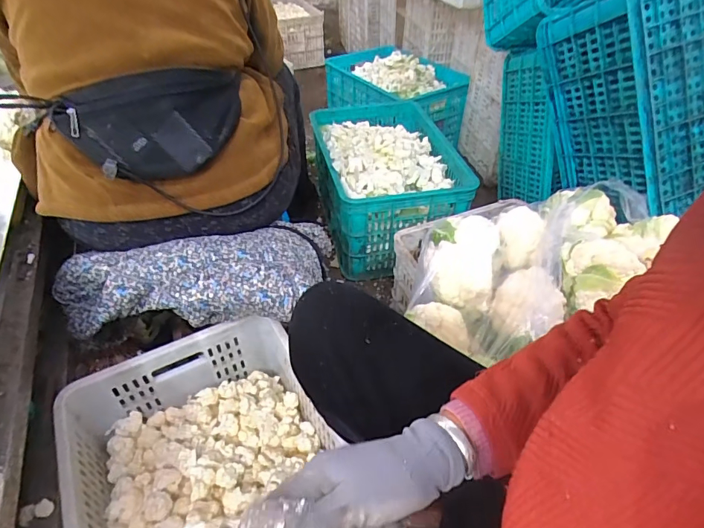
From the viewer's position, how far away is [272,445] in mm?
718

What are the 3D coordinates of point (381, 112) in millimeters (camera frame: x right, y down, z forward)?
(98, -506, 1471)

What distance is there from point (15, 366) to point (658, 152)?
3.447 feet

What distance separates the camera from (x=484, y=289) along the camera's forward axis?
0.755 metres

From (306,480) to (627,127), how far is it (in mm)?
824

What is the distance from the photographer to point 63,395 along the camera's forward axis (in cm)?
67.0

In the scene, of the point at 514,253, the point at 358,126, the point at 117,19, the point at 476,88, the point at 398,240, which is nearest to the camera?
the point at 117,19

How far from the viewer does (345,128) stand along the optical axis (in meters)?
1.332

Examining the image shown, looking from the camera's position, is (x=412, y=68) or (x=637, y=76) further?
(x=412, y=68)

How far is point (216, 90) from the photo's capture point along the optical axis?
0.671 metres

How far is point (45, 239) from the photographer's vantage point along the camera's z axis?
2.411 ft

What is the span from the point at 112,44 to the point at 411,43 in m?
1.421

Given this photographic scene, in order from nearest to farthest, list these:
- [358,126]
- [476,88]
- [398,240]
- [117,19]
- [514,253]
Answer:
[117,19]
[514,253]
[398,240]
[358,126]
[476,88]

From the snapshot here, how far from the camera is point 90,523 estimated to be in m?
0.576

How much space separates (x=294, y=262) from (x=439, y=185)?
61.9 cm

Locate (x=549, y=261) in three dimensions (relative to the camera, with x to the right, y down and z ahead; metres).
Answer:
(0.315, -0.004, 0.703)

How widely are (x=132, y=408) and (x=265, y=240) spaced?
367 mm

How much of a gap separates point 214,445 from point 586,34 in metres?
0.982

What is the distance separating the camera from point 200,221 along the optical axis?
2.435ft

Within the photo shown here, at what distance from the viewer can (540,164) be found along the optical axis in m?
1.139

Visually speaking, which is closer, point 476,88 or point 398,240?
point 398,240

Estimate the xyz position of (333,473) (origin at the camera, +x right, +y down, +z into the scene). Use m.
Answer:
(-0.013, 0.147, 0.309)
